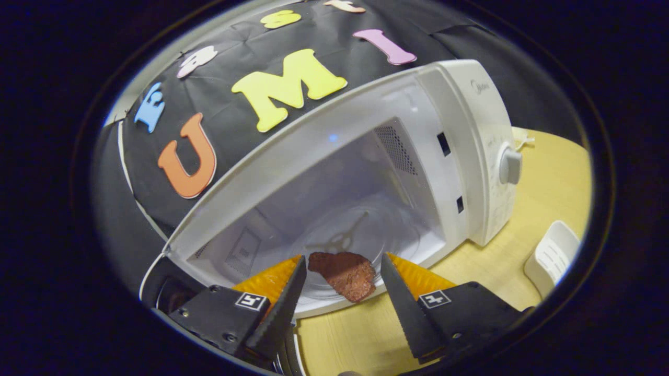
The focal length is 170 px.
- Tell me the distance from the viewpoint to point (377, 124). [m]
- 0.099 meters.
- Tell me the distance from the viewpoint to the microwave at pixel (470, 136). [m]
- 0.094 meters.
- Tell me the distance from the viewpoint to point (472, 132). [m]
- 0.090 meters.
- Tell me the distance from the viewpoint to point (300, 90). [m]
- 0.476 meters.
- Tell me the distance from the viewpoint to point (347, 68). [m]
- 0.458 meters.
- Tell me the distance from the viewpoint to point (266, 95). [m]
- 0.462 meters.
